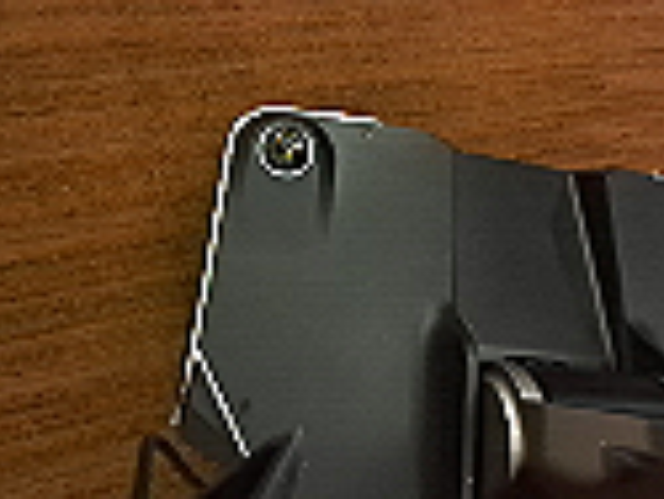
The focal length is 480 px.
Pixel [416, 406] closer than the carpet at [55, 199]?
[A] No
[B] Yes
B
Measured from the camera, is pixel [326, 172] farther than pixel [18, 140]?
[A] Yes
[B] No
B
Could you work out the distance between the carpet at [55, 199] and pixel [18, 140]?
[A] 0.149 m
[B] 0.096 m
B
Which is closest to the camera between pixel [273, 50] and pixel [401, 161]?
[A] pixel [273, 50]
[B] pixel [401, 161]
B
Depth reading at pixel [29, 310]?
[A] 0.315 m
[B] 0.677 m
[C] 0.147 m
[D] 0.068 m
B
Roughly how far is pixel [252, 347] from pixel [326, 172] in the actual scene?
[A] 0.038 m
[B] 0.176 m
[C] 0.082 m
[D] 0.018 m
B
In this picture, how far from the camera is pixel [252, 347]?
[A] 0.210 m
[B] 0.107 m
[C] 0.410 m
C
What's the as-the-crow-flies distance from pixel [416, 406] to pixel [401, 161]?
[A] 0.726 m
[B] 1.275 m
[C] 0.235 m
[D] 0.413 m
C
